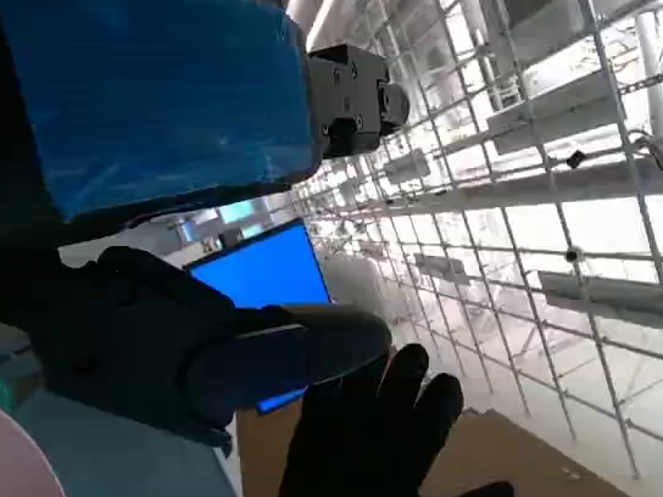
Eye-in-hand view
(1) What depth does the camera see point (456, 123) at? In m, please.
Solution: Depth: 3.691 m.
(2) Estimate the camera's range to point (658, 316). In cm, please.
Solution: 256.2 cm from the camera.
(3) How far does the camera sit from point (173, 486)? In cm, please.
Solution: About 101.6 cm from the camera.
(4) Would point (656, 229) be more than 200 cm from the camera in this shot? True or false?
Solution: true
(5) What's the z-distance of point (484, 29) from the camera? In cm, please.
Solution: Its depth is about 318.7 cm.
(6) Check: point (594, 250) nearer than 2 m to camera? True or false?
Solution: false
